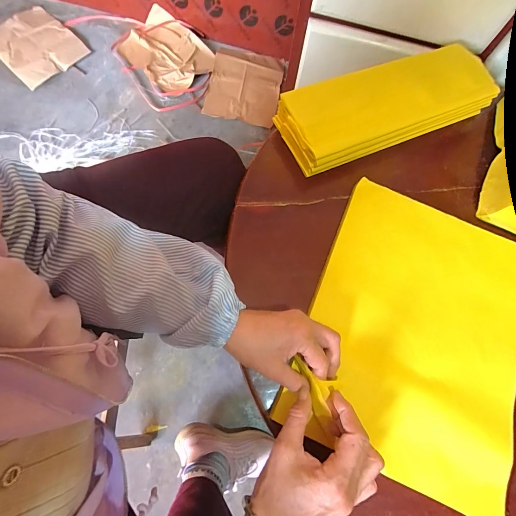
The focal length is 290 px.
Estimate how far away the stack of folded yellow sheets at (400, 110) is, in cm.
46.8
